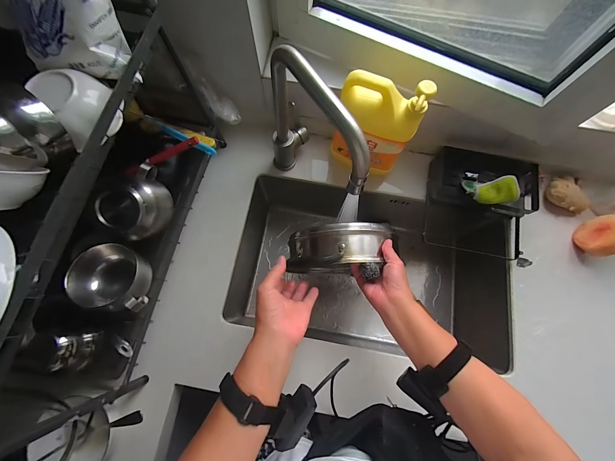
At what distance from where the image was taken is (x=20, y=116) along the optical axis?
0.854 ft

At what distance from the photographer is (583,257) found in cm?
57.6

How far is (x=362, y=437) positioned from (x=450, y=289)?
20.44 inches

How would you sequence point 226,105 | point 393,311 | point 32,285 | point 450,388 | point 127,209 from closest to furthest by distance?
point 32,285 → point 450,388 → point 393,311 → point 127,209 → point 226,105

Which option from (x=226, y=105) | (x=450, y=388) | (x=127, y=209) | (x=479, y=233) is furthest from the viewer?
(x=479, y=233)

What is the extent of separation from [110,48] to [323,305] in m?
0.68

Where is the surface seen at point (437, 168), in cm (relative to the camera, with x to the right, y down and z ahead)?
(30.1, -14.4, 60.5)

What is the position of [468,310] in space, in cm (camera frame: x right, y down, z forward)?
(48.7, 24.1, 79.0)

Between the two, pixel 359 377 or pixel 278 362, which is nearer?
pixel 278 362

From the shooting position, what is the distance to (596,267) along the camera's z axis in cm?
55.8

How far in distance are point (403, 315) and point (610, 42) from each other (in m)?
0.45

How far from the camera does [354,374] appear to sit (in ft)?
1.63

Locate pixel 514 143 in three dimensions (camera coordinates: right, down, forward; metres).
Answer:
(0.434, -0.184, 0.548)

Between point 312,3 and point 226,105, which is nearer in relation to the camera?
point 312,3

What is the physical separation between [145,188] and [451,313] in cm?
81.1

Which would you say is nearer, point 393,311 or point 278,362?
point 278,362

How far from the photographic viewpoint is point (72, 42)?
11.38 inches

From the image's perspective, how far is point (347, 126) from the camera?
11.76 inches

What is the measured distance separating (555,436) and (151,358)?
620mm

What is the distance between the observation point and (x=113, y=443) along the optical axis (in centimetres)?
46.9

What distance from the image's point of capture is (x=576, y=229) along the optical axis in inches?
23.15

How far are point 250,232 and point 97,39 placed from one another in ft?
1.46

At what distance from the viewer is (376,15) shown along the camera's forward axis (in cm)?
47.0
